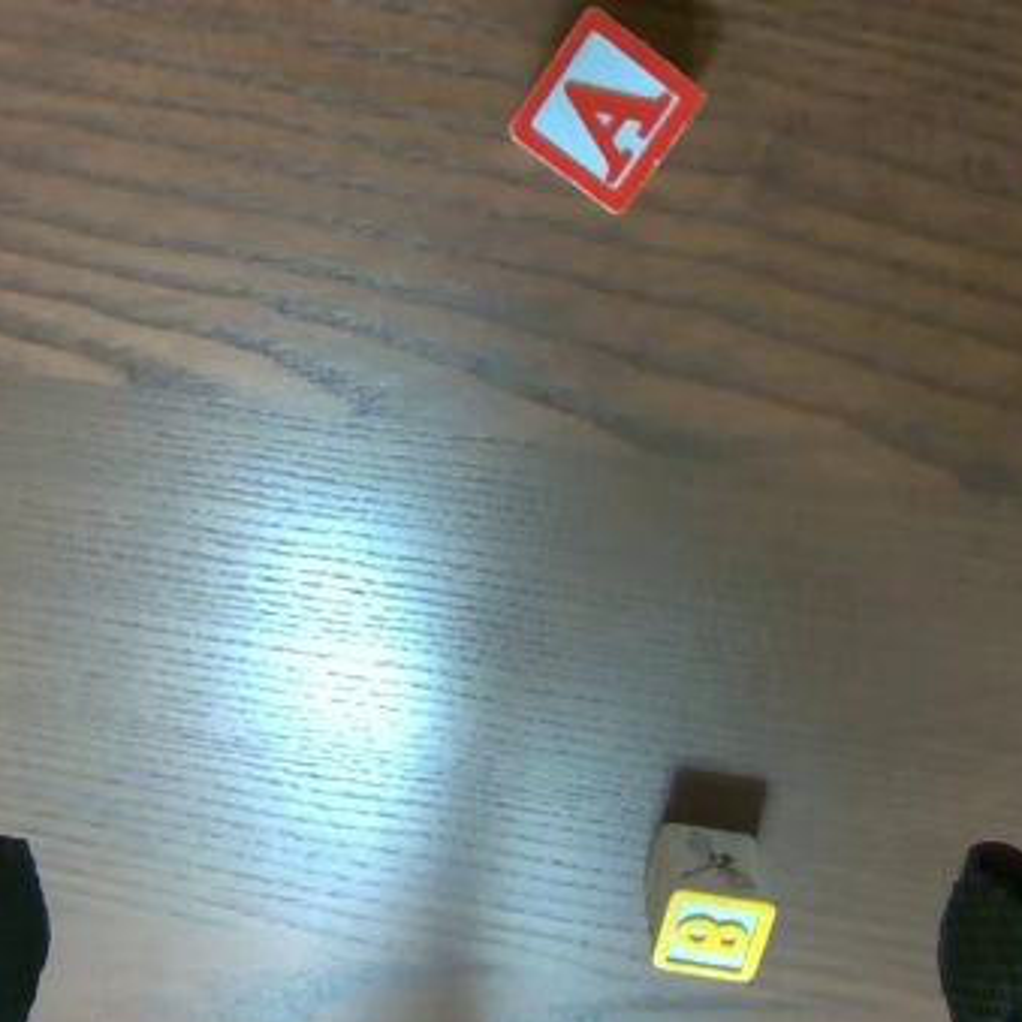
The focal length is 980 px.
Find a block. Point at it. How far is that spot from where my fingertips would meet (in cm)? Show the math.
Where the fingertips would meet: at (473, 890), depth ≈ 9.5 cm
Block: at (706, 902), depth ≈ 27.0 cm
Forward = object depth - fingertip depth = 27.0 - 9.5 = 17.5 cm
Right of the fingertips ≈ 6.3 cm
Down from the fingertips ≈ 6.6 cm
Straight-line distance = √(forward² + right² + down²) = √(17.5² + 6.3² + 6.6²) = 19.7 cm
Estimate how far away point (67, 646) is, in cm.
28.8
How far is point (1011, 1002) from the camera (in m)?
0.083
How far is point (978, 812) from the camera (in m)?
0.293
